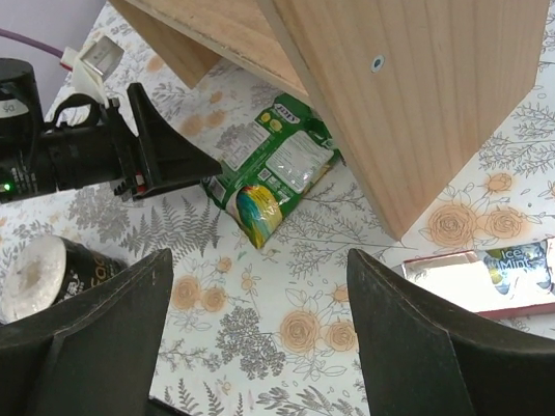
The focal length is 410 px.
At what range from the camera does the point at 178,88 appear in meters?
0.618

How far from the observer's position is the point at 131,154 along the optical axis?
379 mm

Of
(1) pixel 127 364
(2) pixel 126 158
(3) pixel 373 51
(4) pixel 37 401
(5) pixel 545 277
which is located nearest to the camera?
(4) pixel 37 401

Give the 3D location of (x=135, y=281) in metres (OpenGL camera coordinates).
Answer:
(-0.038, -0.019, -0.106)

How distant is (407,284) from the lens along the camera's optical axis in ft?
0.352

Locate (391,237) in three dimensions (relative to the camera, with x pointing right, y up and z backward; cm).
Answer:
(10.6, -2.7, -38.5)

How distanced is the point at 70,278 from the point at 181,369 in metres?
0.150

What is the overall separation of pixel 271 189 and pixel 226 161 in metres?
0.086

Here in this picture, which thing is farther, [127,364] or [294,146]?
[294,146]

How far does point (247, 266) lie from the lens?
44.2cm

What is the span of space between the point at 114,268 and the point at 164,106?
0.869 feet

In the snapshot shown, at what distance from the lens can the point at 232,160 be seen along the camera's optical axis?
480mm

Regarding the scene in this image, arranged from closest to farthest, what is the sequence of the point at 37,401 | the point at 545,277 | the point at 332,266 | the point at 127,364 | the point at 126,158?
the point at 37,401, the point at 127,364, the point at 545,277, the point at 126,158, the point at 332,266

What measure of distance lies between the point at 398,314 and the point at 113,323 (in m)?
0.065

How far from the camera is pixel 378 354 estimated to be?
0.362 feet

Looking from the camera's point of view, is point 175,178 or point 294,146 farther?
point 294,146

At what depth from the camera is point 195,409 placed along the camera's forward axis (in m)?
0.402

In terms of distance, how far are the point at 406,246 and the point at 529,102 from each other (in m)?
0.179

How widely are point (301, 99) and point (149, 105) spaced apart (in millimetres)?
200

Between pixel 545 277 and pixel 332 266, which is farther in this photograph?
pixel 332 266

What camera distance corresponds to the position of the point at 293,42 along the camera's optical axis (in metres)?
0.163

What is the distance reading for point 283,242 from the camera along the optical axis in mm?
436

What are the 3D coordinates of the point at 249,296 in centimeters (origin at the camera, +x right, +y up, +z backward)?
(-3.0, -9.2, -42.7)
